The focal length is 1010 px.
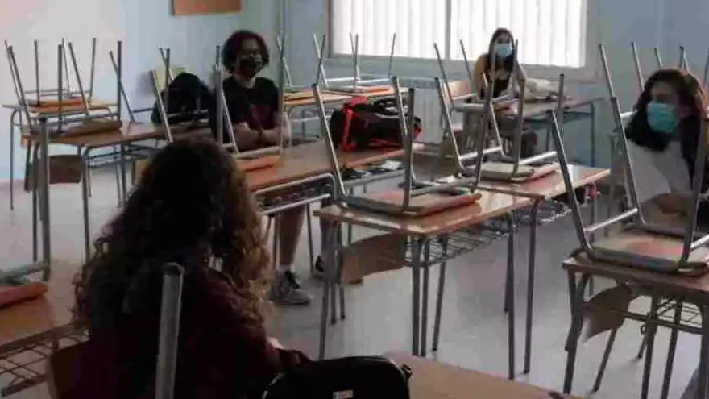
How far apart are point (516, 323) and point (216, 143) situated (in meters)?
2.32

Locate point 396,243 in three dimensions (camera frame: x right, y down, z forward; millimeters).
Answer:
(129, 133, 3087)

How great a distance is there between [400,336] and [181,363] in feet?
7.59

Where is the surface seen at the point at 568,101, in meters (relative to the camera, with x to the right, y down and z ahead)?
(1.30, -0.60, 6.12)

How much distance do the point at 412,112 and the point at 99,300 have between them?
1.41 meters

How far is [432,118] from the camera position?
284 inches

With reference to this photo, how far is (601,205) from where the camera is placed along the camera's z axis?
231 inches

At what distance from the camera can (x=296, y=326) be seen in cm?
387

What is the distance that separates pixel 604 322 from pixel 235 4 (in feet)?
19.7

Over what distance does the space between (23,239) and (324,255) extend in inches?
77.6

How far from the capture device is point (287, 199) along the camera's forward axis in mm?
3578

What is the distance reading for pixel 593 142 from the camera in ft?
21.0

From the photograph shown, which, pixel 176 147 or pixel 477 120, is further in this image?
pixel 477 120

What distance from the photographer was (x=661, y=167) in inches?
130

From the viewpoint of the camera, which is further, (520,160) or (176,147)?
(520,160)

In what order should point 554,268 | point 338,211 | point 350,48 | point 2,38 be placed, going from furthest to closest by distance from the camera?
1. point 350,48
2. point 2,38
3. point 554,268
4. point 338,211

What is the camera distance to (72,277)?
222 cm

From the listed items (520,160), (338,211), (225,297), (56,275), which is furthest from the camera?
(520,160)

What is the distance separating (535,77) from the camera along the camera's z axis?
6.75 meters

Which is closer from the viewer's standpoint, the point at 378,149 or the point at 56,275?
the point at 56,275

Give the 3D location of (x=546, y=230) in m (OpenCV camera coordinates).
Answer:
(1.03, 0.16, 5.42)

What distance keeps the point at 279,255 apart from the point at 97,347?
109 inches

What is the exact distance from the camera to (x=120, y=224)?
5.41 ft
